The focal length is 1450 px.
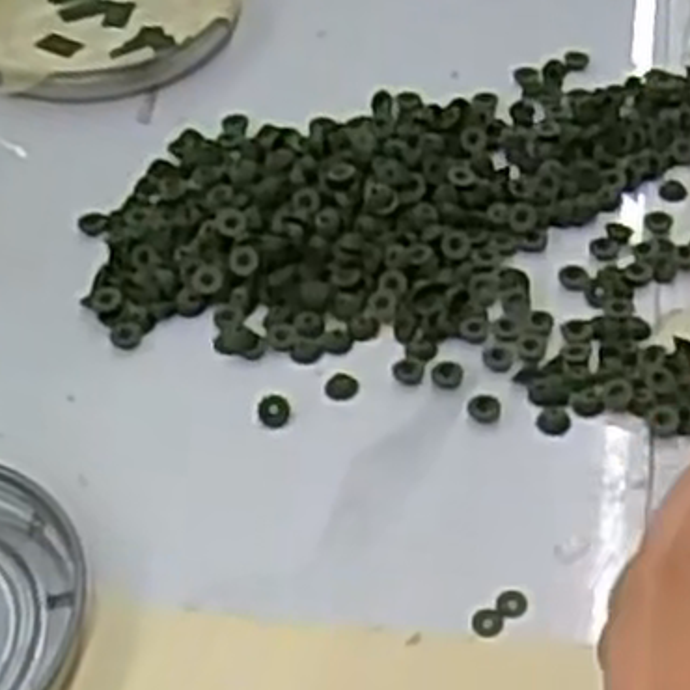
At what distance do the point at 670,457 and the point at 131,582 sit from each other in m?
0.113

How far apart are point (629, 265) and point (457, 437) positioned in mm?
66

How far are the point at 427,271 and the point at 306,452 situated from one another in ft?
0.179

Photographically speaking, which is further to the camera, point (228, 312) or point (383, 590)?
point (228, 312)

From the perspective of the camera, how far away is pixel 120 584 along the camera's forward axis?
0.963ft

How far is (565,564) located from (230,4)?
8.51 inches

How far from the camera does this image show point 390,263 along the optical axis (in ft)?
1.125

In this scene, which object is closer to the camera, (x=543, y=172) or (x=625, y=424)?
(x=625, y=424)

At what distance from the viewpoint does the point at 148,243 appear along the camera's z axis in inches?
14.15

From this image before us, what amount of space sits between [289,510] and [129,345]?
0.062 m

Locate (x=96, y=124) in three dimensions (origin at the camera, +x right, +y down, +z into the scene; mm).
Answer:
(-69, -62, 415)

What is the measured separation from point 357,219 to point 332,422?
5.5 cm

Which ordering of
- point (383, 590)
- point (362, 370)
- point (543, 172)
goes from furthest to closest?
point (543, 172) → point (362, 370) → point (383, 590)

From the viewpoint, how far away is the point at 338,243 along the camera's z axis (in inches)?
13.63

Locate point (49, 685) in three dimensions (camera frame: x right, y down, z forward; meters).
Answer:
(-0.053, 0.062, 0.279)

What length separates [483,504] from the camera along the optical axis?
301mm

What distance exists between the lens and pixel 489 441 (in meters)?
0.313

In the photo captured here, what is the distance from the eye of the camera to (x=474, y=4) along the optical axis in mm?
459

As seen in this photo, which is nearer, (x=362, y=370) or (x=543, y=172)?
(x=362, y=370)

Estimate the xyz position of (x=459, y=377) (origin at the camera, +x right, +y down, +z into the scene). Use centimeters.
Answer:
(2.6, 0.7, 32.5)

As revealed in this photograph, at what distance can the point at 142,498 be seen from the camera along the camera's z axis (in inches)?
12.21

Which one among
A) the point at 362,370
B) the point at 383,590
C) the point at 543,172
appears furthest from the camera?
the point at 543,172

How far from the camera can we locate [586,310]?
337 mm
